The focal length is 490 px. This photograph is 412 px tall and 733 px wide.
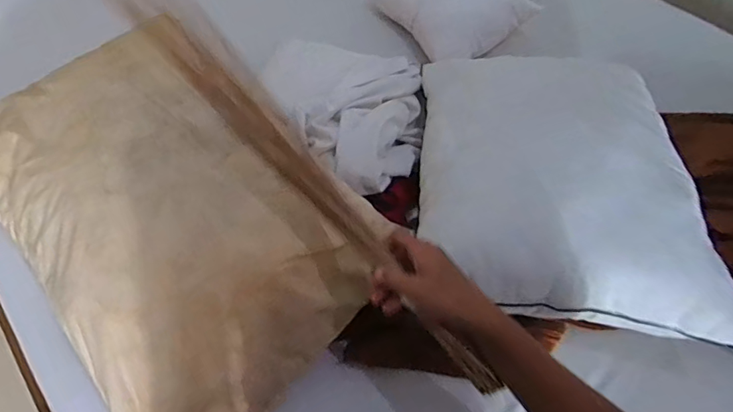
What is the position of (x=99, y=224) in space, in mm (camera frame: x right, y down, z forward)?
(-313, 21, 555)

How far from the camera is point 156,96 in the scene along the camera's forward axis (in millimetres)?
641

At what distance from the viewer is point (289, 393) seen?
646 millimetres

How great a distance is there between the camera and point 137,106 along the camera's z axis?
0.627m

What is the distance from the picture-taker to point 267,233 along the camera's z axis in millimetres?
575

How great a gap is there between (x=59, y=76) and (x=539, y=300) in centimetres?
75.1

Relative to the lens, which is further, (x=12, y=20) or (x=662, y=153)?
(x=12, y=20)

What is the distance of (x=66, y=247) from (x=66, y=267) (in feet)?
0.079

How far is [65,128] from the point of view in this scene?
618mm

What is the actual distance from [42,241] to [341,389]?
1.394 ft

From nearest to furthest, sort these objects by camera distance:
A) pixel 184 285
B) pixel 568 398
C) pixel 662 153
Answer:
pixel 568 398 → pixel 184 285 → pixel 662 153

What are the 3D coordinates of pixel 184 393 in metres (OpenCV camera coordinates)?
(-0.203, 0.206, 0.544)

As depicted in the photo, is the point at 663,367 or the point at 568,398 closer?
the point at 568,398

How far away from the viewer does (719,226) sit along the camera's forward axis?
2.701ft

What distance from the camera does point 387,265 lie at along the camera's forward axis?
1.611 feet

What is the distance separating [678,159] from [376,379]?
52.5 cm

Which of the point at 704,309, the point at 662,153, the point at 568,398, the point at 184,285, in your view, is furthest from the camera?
the point at 662,153

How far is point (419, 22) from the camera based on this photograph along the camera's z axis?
1.029 m

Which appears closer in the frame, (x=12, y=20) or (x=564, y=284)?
(x=564, y=284)

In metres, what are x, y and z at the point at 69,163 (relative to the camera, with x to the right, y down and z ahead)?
(-0.374, -0.053, 0.589)

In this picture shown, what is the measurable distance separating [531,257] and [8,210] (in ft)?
2.258

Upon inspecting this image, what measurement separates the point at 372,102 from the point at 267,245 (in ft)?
1.095

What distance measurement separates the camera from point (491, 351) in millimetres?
467
